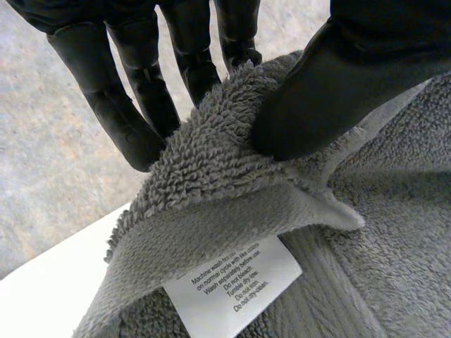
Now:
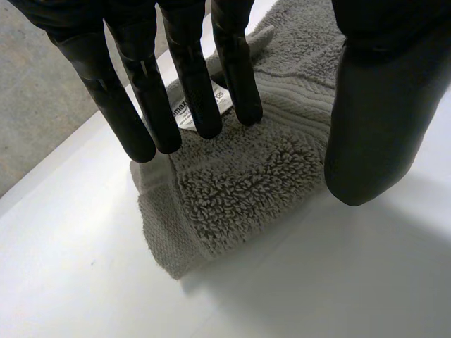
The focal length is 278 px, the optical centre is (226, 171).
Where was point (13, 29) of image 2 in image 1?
[74, 129]
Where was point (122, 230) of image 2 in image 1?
out of view
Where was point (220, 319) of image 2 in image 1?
out of view
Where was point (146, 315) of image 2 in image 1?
out of view
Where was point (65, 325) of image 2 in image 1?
out of view
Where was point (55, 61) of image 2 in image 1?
[99, 158]
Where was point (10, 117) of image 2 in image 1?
[45, 200]
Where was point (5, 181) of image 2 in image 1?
[19, 258]
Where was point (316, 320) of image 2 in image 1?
out of view
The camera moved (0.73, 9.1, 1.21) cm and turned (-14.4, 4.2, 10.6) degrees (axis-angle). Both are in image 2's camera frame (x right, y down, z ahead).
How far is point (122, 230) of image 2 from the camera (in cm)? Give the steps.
Match in image 1: out of view, so can't triangulate
Depth by eye ≈ 19.6 cm
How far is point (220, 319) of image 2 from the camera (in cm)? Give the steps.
Match in image 1: out of view, so can't triangulate
Depth by eye ≈ 11.6 cm
